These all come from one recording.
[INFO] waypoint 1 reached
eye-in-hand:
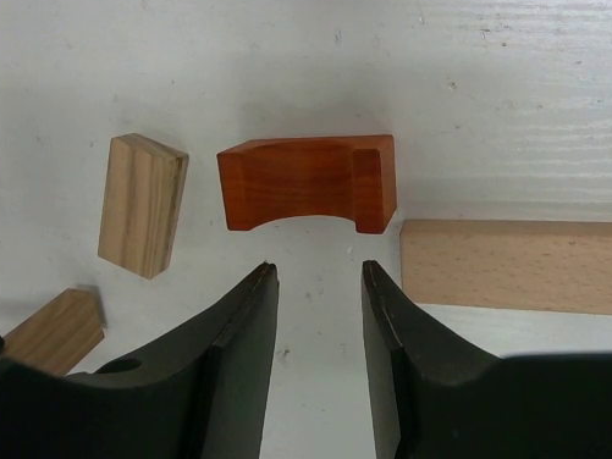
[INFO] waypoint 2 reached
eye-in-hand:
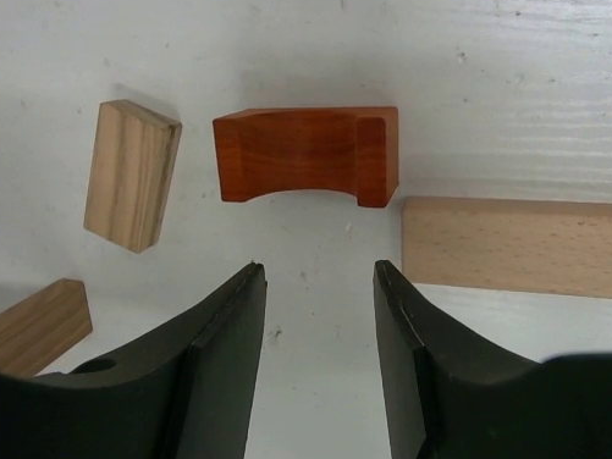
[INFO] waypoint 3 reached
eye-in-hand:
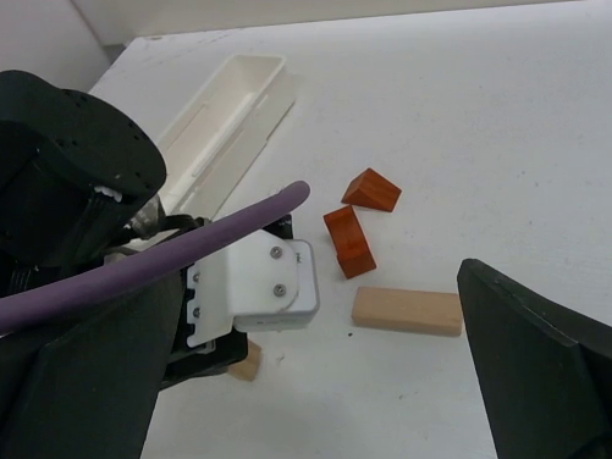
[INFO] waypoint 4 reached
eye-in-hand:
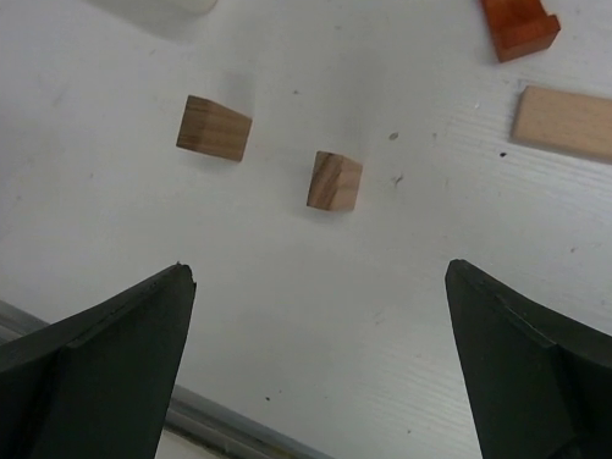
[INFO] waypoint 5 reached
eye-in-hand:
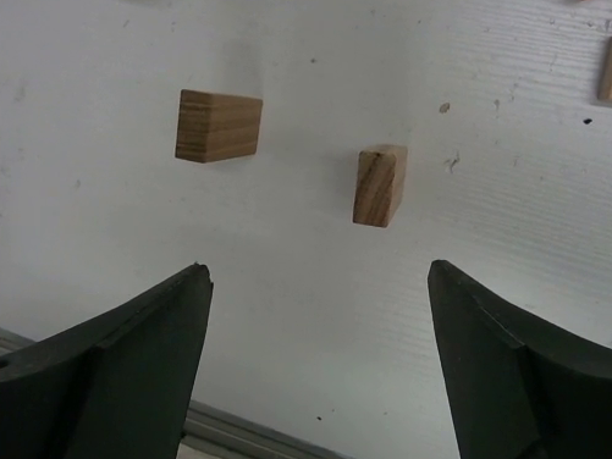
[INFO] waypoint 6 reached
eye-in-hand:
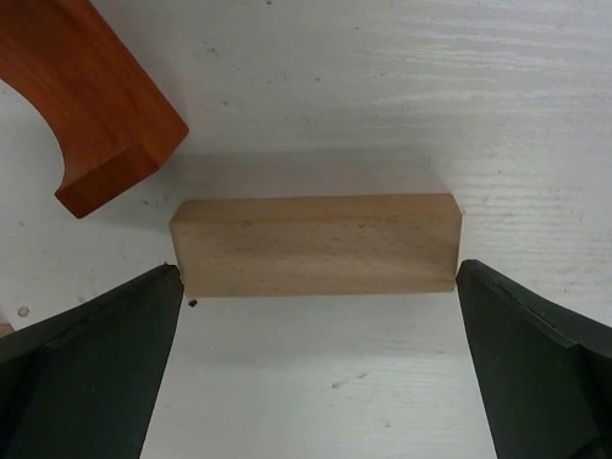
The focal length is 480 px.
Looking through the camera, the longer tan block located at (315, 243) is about 15.1 cm away.
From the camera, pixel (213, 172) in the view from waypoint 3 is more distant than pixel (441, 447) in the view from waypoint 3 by 19.2 cm.
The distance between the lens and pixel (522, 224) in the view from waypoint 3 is 41.5 cm.
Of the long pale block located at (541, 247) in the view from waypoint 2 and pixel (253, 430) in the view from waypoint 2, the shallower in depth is the long pale block located at (541, 247) in the view from waypoint 2.
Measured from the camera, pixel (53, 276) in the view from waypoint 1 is 26.4 cm away.
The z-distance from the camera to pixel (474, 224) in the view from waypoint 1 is 17.6 cm.
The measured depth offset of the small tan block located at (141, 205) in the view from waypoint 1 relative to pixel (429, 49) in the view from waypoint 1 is 4.7 cm.
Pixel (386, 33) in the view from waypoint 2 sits 16.3 cm from the camera.
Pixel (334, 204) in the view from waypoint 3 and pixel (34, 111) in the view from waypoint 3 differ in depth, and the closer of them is pixel (34, 111) in the view from waypoint 3.
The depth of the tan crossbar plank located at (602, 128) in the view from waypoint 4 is 24.8 cm.
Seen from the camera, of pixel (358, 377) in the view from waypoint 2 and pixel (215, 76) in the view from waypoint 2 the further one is pixel (358, 377) in the view from waypoint 2.
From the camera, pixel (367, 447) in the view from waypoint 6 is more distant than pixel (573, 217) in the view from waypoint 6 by 6.7 cm.
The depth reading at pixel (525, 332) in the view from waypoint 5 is 8.6 cm.
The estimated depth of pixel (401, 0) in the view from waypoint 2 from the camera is 15.7 cm.
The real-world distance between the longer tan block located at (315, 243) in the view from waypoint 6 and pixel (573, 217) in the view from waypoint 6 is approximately 8.7 cm.
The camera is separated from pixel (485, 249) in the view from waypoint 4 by 28.2 cm.
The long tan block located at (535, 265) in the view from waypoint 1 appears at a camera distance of 16.5 cm.
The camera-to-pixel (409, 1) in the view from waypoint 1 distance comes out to 16.1 cm.
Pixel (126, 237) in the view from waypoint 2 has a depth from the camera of 21.3 cm.
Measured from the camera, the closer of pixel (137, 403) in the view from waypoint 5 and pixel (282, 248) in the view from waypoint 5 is pixel (137, 403) in the view from waypoint 5.
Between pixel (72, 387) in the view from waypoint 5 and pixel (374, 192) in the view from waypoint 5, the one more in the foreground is pixel (72, 387) in the view from waypoint 5.
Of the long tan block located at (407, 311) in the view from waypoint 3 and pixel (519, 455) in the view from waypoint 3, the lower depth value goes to pixel (519, 455) in the view from waypoint 3.
